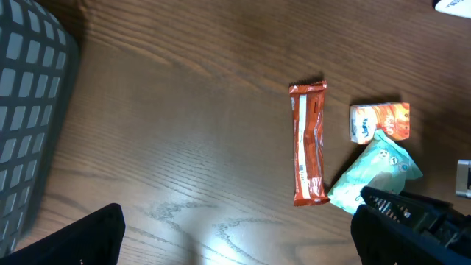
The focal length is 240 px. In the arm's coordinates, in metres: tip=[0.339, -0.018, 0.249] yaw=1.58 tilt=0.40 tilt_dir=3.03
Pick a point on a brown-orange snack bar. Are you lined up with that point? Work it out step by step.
Brown-orange snack bar: pixel (307, 95)
Going straight down, the gripper lands at: (227, 144)
Offset right in the image: about 0.115 m
Offset up in the image: about 0.073 m
Image right, in the arm's axes = (cos(yaw), sin(yaw)) = (cos(1.58), sin(1.58)) = (-0.009, 1.000)
Image up, in the arm's axes = (-sin(yaw), cos(yaw)) = (-1.000, -0.009)
Move = offset right * image right + offset up * image up = 0.115 * (-0.009, 1.000) + 0.073 * (-1.000, -0.009) = (-0.074, 0.114) m
Goal = tip + move = (0.339, -0.018) + (-0.074, 0.114) = (0.265, 0.096) m
Length of the move = sqrt((-0.074)^2 + 0.114^2) = 0.136 m
Lined up (within 0.02 m)? 0.136 >= 0.02, so no
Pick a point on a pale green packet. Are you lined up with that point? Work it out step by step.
Pale green packet: pixel (383, 166)
Going straight down, the gripper lands at: (227, 144)
Offset right in the image: about 0.208 m
Offset up in the image: about -0.023 m
Image right, in the arm's axes = (cos(yaw), sin(yaw)) = (cos(1.58), sin(1.58)) = (-0.009, 1.000)
Image up, in the arm's axes = (-sin(yaw), cos(yaw)) = (-1.000, -0.009)
Move = offset right * image right + offset up * image up = 0.208 * (-0.009, 1.000) + (-0.023) * (-1.000, -0.009) = (0.021, 0.208) m
Goal = tip + move = (0.339, -0.018) + (0.021, 0.208) = (0.360, 0.190) m
Length of the move = sqrt(0.021^2 + 0.208^2) = 0.209 m
Lined up (within 0.02 m)? 0.209 >= 0.02, so no
